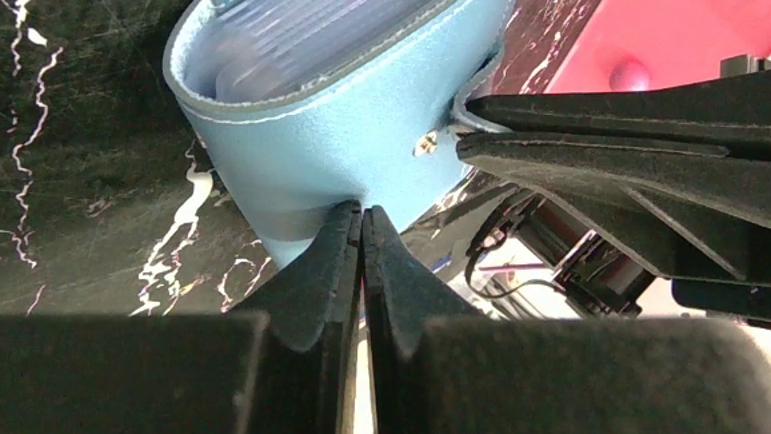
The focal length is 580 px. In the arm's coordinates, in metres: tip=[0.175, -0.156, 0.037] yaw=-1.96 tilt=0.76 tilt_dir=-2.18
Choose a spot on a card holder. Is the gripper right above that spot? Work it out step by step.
Card holder: at (348, 139)
Going straight down, the gripper lands at: (290, 141)
Error right in the picture ≈ -0.004 m
Error up in the picture ≈ 0.042 m
Picture right, in the arm's axes = (cos(yaw), sin(yaw)) = (cos(-1.96), sin(-1.96)) = (-0.379, -0.925)
Picture up, in the arm's axes = (-sin(yaw), cos(yaw)) = (0.925, -0.379)
Move = error right × picture right + error up × picture up = -0.004 × (-0.379, -0.925) + 0.042 × (0.925, -0.379) = (0.040, -0.012) m
Target = tip + move = (0.175, -0.156) + (0.040, -0.012) = (0.215, -0.168) m
Distance to move = √(0.040² + (-0.012)²) = 0.042 m
Lined up (within 0.02 m)? 0.042 ≥ 0.02, so no
